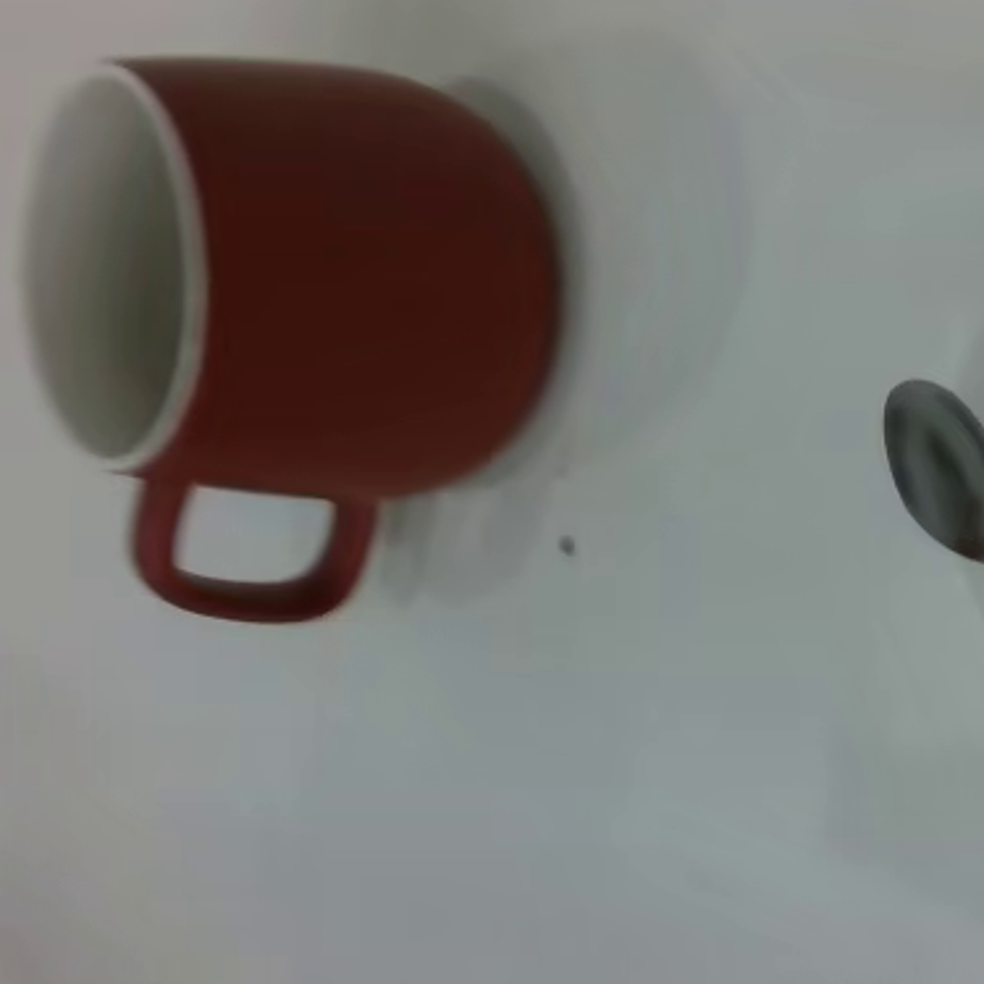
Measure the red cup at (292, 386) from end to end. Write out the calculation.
Physical span ≈ 12.7 cm
Edge pixels: (292, 66), (292, 620)
Span in pixels = 620 - 66 = 554 px
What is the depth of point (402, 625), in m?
0.402
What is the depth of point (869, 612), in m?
0.297
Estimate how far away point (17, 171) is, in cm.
53.1
